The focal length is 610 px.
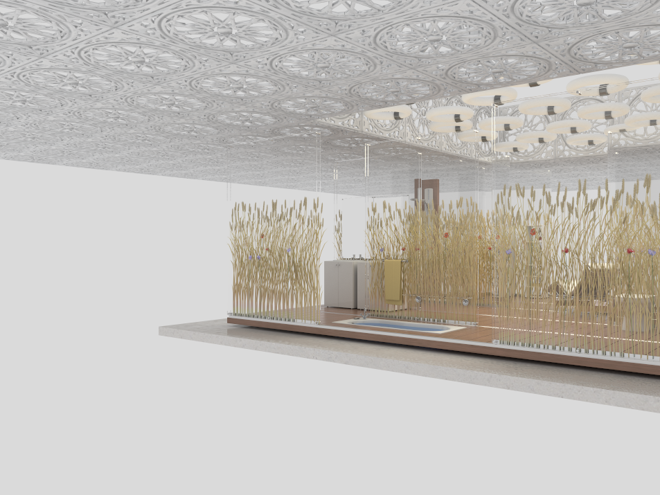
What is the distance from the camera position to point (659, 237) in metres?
5.61

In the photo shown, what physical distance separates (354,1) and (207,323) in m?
6.49

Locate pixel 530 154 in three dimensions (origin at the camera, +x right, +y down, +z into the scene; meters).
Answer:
(2.08, -0.97, 6.37)

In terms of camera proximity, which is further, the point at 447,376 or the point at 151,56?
the point at 447,376

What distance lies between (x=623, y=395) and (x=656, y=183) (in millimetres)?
1953

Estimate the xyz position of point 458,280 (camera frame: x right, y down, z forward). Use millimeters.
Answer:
(1734, 438, 8270)

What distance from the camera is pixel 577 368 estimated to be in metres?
6.15

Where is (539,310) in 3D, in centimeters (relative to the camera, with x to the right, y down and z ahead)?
(215, 65, 631)

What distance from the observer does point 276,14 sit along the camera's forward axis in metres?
4.56

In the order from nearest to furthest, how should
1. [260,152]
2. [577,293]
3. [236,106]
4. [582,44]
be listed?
1. [582,44]
2. [577,293]
3. [236,106]
4. [260,152]

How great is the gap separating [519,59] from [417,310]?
13.2 ft

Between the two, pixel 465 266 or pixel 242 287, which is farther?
pixel 242 287

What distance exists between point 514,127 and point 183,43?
11.4 ft

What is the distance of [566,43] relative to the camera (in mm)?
5264

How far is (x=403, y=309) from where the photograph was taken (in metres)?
8.83

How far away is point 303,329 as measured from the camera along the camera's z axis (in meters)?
8.40

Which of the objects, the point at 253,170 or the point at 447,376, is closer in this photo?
the point at 447,376

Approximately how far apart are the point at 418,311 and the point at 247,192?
9.98 ft

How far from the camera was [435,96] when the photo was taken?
7.10 meters

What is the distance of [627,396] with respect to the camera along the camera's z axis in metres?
5.16

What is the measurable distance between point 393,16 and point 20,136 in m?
7.34

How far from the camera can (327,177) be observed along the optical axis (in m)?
15.6

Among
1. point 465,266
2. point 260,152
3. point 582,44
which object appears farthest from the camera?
point 260,152
